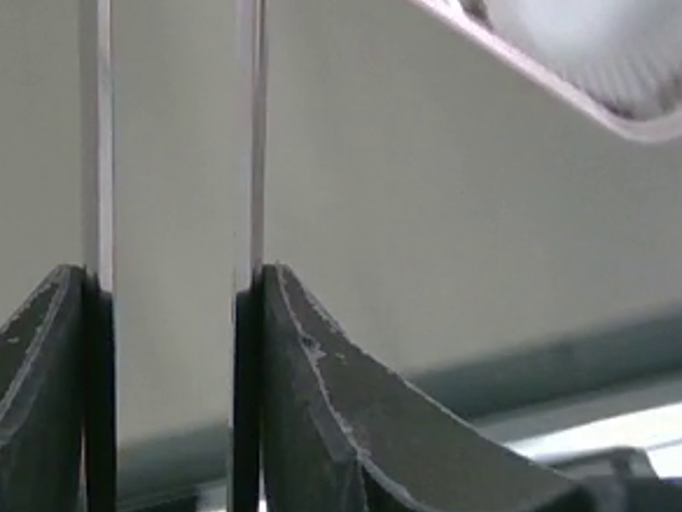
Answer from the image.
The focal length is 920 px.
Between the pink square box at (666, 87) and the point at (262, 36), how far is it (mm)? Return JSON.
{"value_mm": 126}
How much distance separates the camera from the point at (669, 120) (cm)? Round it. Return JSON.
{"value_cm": 28}
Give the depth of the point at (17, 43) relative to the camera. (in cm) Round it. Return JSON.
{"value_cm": 30}
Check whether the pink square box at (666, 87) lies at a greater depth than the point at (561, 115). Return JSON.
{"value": false}
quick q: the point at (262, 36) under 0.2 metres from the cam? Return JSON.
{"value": false}
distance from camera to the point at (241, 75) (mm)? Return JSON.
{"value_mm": 310}
